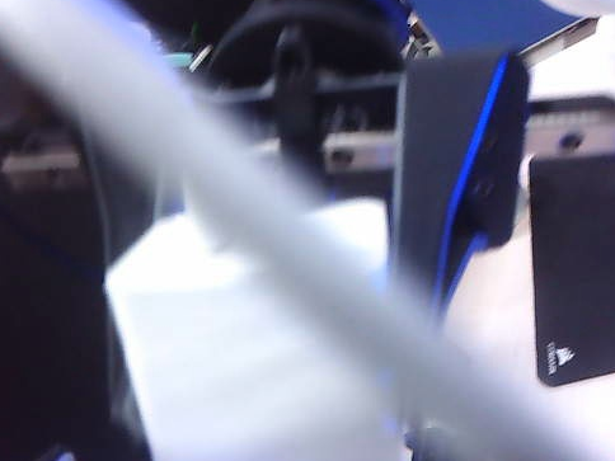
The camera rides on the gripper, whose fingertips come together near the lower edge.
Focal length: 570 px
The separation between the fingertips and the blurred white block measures 0.018 m.
